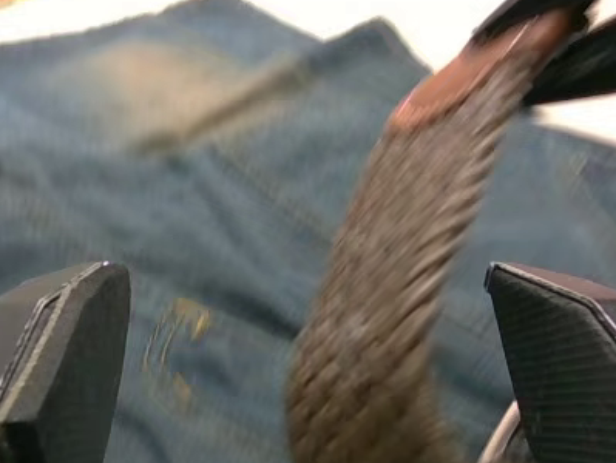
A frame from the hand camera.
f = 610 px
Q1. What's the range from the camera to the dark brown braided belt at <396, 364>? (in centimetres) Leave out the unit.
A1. 8.4

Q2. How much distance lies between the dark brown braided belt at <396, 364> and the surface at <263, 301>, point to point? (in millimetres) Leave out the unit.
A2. 157

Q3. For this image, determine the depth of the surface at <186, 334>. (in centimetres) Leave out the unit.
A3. 22.3

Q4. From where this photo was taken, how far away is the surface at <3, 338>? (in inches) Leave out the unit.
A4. 2.6

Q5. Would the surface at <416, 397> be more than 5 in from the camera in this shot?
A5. No

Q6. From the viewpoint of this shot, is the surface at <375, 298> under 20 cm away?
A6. Yes

